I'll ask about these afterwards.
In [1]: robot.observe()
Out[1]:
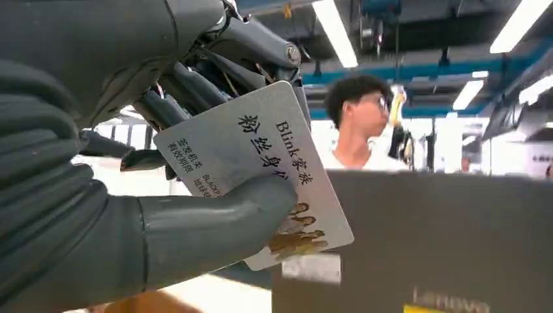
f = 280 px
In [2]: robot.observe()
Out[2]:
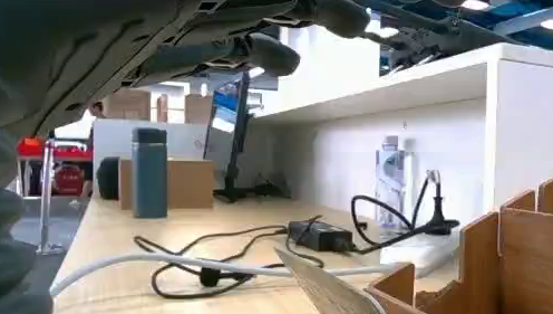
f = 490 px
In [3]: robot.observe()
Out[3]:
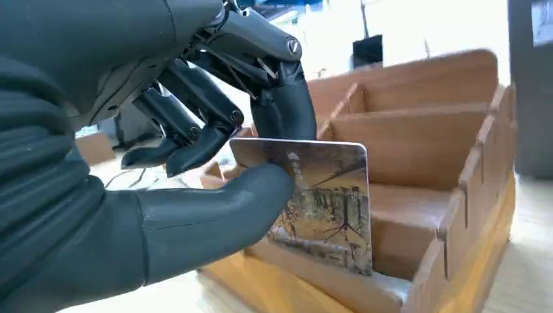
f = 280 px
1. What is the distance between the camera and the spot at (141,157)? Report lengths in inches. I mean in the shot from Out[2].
42.5 inches
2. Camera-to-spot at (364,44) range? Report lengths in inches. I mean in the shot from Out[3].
111.0 inches
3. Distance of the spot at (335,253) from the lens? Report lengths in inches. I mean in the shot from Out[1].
12.1 inches
